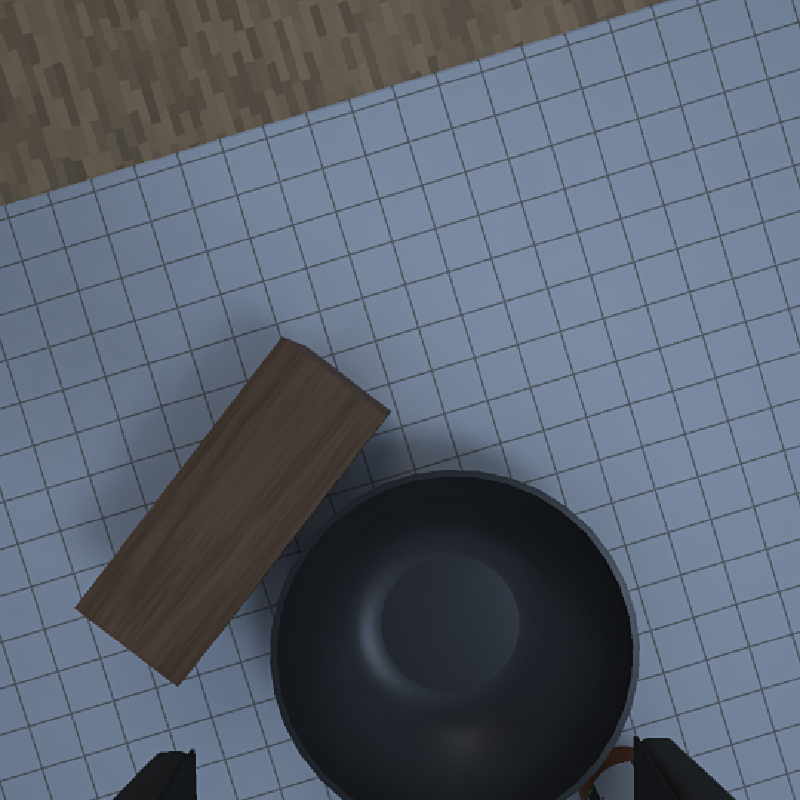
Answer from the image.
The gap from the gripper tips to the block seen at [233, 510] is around 164 mm.
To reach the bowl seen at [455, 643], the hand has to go right.
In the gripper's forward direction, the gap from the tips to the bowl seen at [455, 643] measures 202 mm.
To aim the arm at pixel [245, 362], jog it 83 mm to the left and 88 mm up.
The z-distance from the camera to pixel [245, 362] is 348 mm.
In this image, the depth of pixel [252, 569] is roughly 285 mm.
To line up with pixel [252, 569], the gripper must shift left.
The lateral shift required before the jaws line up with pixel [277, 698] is 59 mm to the left.
